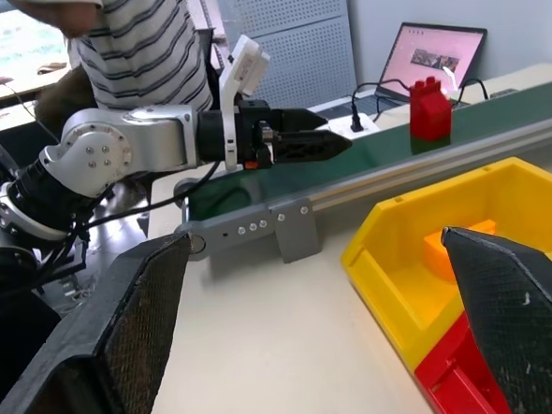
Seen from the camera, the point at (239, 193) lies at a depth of thirty-eight centimetres.
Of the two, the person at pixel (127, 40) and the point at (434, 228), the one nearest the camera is the point at (434, 228).
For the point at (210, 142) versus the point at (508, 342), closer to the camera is the point at (508, 342).
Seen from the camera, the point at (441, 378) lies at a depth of twenty-one centimetres.
